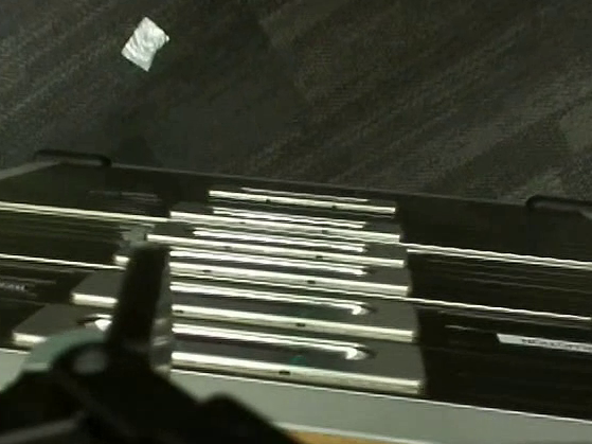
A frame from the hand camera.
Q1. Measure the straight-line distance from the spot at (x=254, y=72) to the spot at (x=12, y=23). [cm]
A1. 41 centimetres

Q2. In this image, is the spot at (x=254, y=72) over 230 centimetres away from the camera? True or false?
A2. false

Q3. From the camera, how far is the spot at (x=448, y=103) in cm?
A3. 120 centimetres

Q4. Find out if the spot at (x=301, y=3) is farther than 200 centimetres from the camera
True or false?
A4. false

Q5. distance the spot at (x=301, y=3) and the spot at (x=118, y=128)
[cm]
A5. 36 centimetres

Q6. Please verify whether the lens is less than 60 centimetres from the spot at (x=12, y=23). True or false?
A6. false

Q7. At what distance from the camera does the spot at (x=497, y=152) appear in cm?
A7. 120 centimetres

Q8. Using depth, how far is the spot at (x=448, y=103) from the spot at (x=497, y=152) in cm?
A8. 11 centimetres

